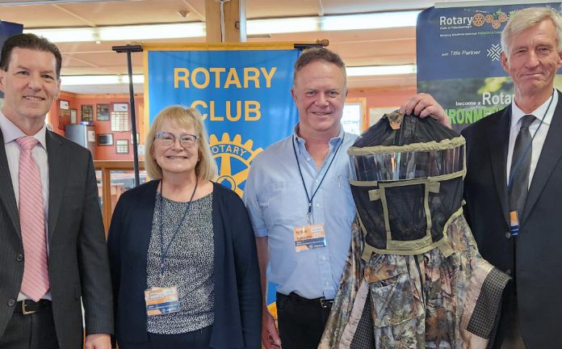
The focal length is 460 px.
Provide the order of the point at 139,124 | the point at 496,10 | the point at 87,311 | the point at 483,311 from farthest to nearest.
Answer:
the point at 139,124, the point at 496,10, the point at 87,311, the point at 483,311

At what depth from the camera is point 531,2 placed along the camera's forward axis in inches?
117

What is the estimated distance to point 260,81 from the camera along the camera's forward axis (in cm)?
326

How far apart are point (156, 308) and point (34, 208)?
569 mm

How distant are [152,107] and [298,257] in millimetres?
1909

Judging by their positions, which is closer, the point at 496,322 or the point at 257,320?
the point at 496,322

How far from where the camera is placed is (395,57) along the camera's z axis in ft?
24.9

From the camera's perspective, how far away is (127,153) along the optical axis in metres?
11.2

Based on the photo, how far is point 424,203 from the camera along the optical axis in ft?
5.09

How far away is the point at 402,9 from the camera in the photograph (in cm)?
515

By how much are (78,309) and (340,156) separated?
1.18 meters

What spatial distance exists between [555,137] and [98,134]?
11.0 m

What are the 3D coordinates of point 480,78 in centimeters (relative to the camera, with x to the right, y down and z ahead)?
(133, -64, 306)

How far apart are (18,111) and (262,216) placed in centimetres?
103

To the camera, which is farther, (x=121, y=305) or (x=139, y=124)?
(x=139, y=124)

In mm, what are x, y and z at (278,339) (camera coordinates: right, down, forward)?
(-13, 732, 2025)

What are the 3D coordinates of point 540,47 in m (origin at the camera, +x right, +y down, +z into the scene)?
(0.98, -0.48, 1.72)

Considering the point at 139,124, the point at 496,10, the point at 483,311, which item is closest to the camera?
the point at 483,311

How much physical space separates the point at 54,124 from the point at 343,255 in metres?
10.2

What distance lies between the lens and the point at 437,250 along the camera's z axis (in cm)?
156

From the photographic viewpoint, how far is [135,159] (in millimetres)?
3078

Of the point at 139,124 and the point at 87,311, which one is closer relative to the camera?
the point at 87,311

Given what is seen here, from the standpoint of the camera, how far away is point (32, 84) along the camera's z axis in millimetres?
1637
